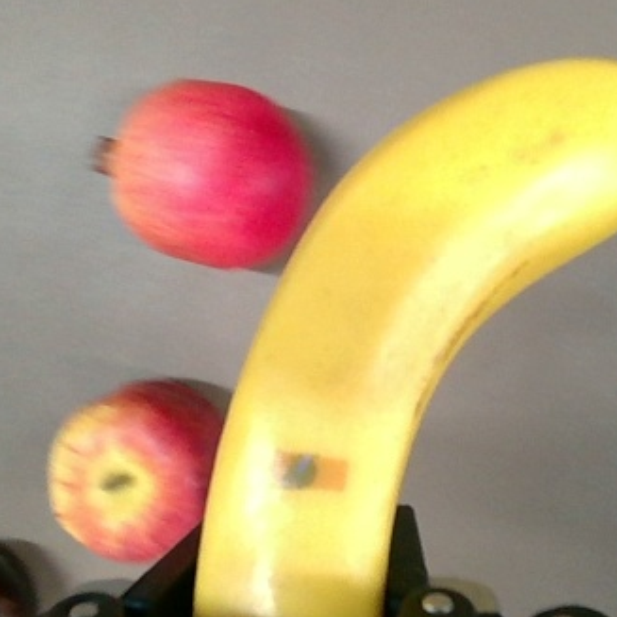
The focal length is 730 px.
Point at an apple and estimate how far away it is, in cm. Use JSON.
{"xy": [131, 457], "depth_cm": 28.1}
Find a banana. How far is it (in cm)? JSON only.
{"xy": [542, 159], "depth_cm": 12.0}
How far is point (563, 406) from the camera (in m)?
0.326
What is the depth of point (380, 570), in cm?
12.1
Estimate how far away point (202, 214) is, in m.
0.270
